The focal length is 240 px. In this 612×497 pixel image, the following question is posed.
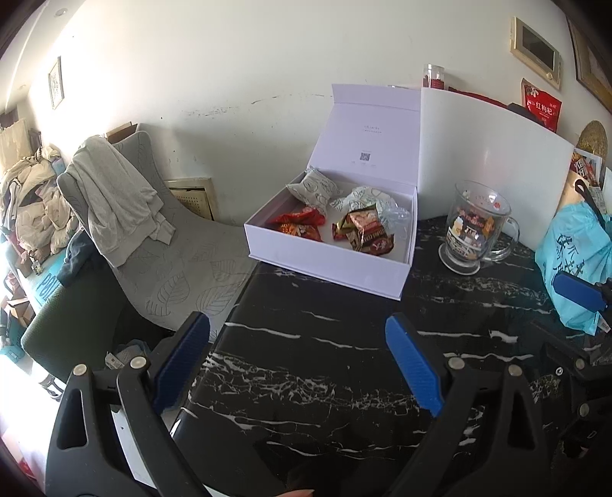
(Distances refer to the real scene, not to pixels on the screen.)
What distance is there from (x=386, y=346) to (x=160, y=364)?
22.7 cm

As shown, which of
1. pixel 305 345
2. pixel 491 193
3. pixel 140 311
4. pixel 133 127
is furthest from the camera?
pixel 133 127

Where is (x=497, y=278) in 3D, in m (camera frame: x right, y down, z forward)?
(0.319, 0.053, 0.275)

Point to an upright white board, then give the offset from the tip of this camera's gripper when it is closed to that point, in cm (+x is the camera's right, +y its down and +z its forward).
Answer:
(490,161), offset (35.9, -19.2, 17.9)

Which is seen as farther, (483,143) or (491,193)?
(483,143)

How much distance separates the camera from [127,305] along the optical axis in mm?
754

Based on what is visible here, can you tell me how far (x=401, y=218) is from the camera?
35.5cm

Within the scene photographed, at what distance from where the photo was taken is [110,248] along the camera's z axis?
0.531 m

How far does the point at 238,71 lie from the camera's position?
58.1 cm

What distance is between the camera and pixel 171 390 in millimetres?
64

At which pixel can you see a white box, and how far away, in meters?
(329, 264), 0.289 meters

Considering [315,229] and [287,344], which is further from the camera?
[315,229]

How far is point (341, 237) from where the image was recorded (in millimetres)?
364

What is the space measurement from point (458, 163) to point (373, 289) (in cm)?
28.6

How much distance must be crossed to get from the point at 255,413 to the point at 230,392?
3.5 centimetres

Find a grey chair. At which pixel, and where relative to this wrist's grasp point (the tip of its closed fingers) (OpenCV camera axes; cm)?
(172, 264), offset (-43.2, 3.1, 59.0)

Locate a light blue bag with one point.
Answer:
[574,245]

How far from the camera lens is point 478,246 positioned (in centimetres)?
24.9

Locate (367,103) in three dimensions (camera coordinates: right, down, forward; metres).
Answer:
(0.168, -0.348, 0.484)

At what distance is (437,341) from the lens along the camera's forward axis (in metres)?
0.220

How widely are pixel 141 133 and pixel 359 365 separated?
1.003 meters

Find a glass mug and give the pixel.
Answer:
[476, 229]

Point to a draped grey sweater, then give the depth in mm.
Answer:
(115, 191), 582 mm
